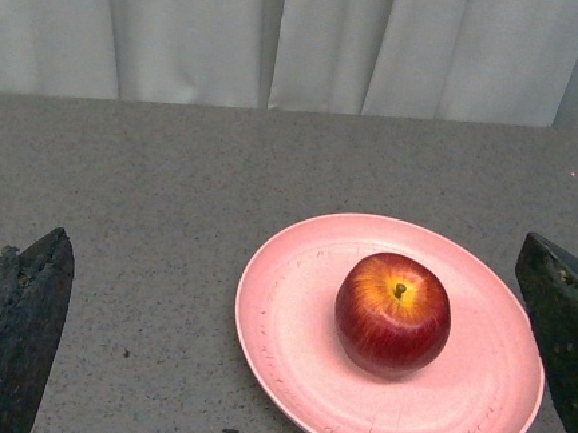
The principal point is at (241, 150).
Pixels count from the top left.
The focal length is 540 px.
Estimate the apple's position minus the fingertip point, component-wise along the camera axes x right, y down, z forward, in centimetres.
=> (8.9, 8.2, 24.9)
